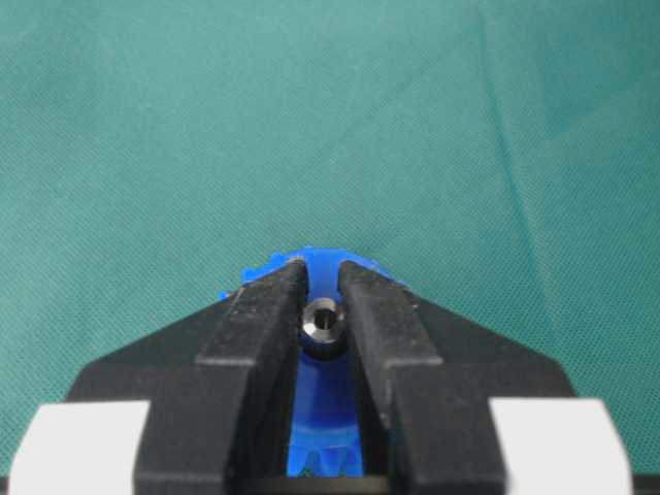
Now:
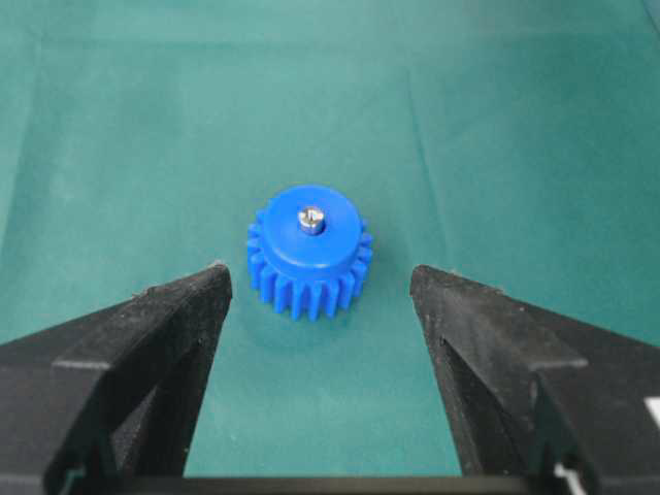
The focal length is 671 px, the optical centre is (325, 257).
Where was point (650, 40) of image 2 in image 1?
out of view
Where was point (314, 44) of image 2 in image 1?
out of view
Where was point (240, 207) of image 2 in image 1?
[198, 262]
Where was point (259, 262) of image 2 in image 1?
hidden
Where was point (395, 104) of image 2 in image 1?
[462, 69]
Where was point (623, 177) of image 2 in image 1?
out of view
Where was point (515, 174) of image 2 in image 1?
out of view
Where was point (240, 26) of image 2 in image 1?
out of view
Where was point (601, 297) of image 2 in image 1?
out of view
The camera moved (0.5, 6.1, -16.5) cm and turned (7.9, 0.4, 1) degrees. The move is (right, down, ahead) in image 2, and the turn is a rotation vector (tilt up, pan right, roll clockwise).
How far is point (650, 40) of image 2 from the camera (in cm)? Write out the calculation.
Same point in image 1: out of view, so can't triangulate
Depth by eye ≈ 49.1 cm
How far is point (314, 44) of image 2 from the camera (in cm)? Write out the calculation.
Same point in image 1: out of view, so can't triangulate
Depth by eye ≈ 45.8 cm
